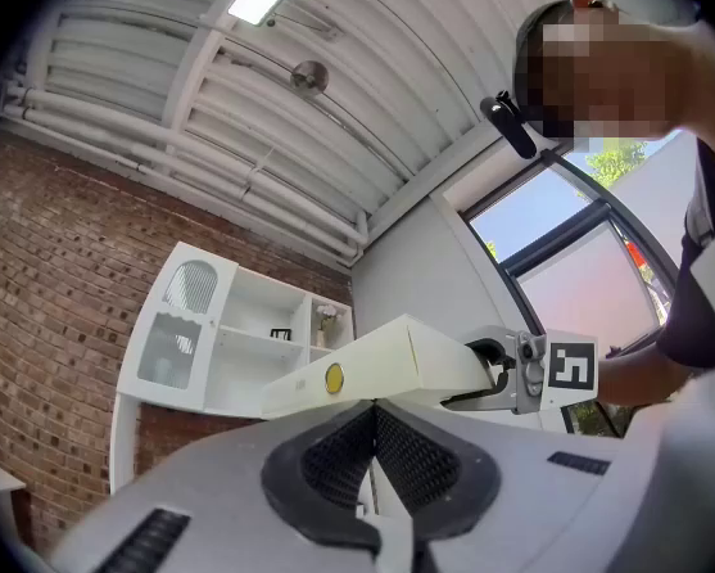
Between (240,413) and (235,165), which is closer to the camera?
(240,413)

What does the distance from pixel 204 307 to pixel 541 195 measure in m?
2.229

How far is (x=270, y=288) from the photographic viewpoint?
1.056 m

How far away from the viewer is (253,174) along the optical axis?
3.747 ft

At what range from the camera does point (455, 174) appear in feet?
4.553

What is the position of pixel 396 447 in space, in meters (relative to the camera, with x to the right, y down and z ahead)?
(0.018, 0.078, 0.075)

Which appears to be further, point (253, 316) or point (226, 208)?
point (226, 208)

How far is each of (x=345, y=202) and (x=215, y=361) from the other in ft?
5.471

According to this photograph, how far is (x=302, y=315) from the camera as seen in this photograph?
3.565 feet

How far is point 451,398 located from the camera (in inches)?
8.45

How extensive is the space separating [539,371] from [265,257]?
5.425ft

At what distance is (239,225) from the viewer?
1454 mm

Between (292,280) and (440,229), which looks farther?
(292,280)

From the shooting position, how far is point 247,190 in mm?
1248

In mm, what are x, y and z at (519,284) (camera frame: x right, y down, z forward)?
(1063, -27, 1038)

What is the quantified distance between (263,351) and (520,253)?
1688 millimetres

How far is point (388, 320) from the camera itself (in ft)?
4.756
